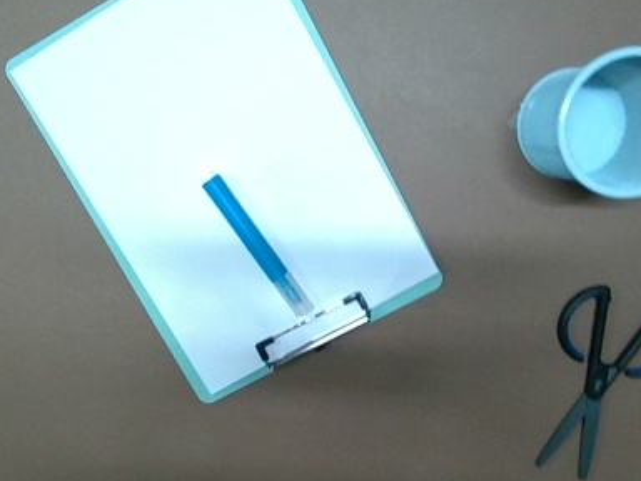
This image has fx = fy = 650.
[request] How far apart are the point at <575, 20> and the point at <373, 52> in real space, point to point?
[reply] roughly 149 millimetres
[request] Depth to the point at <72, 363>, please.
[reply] roughly 526 millimetres
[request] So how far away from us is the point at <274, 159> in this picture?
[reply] roughly 499 millimetres
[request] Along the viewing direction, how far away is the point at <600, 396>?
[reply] roughly 518 millimetres
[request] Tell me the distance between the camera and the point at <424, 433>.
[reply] roughly 528 millimetres
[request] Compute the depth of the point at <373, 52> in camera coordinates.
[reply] roughly 489 millimetres
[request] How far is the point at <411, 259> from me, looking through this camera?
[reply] roughly 507 millimetres
